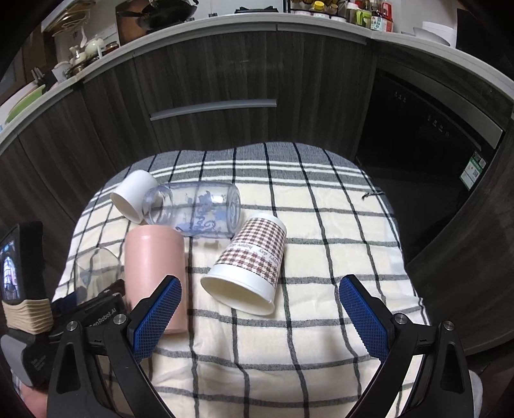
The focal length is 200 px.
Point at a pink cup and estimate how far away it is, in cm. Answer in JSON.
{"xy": [154, 249], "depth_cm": 17.7}
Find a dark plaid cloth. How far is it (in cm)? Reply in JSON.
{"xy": [298, 362], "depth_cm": 16.3}
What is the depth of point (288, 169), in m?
0.344
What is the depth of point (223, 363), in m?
0.164
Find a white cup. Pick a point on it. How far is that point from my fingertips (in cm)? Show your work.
Where the fingertips would meet: at (261, 275), depth ~ 12.9 cm
White cup: at (243, 277), depth ~ 15.6 cm
Ahead = object depth - fingertip depth = 15.6 - 12.9 = 2.7 cm
Right of the fingertips ~ -1.5 cm
Down from the fingertips ~ 1.0 cm
Distance = sqrt(ahead**2 + right**2 + down**2) = sqrt(2.7**2 + (-1.5)**2 + 1.0**2) = 3.2 cm
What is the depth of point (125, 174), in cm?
36.9
